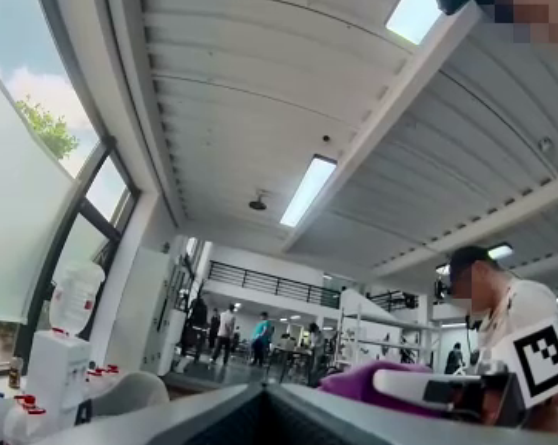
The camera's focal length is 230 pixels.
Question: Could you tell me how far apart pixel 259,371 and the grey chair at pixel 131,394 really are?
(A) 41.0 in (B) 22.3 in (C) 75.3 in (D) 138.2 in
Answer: D

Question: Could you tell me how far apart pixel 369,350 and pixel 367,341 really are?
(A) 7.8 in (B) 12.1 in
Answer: B

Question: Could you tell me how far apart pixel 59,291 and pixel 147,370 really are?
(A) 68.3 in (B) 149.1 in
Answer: A

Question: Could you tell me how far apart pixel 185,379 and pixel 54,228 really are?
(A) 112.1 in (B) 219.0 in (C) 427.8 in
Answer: A

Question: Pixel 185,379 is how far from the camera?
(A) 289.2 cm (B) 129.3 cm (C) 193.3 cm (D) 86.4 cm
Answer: A

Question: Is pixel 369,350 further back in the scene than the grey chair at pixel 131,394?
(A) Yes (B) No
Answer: A

